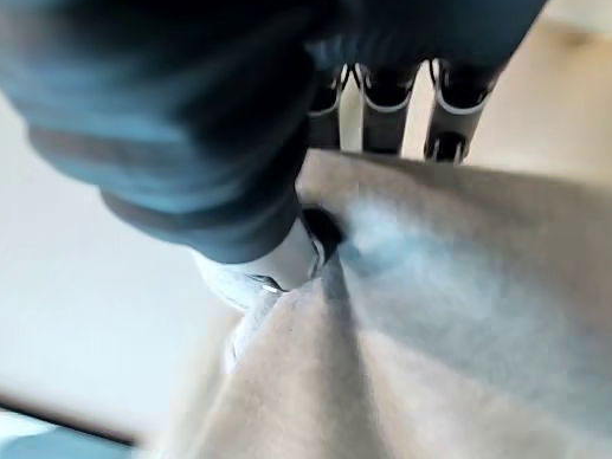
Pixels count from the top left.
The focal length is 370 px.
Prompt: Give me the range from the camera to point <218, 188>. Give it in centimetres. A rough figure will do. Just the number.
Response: 7

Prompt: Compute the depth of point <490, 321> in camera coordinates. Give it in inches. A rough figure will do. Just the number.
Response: 4

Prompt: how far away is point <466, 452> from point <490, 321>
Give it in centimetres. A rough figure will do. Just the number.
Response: 4

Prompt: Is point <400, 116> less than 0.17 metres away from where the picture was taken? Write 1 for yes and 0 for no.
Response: 1

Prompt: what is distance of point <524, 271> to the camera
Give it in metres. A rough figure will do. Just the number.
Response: 0.11

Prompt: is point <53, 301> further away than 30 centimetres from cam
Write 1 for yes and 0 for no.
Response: 1

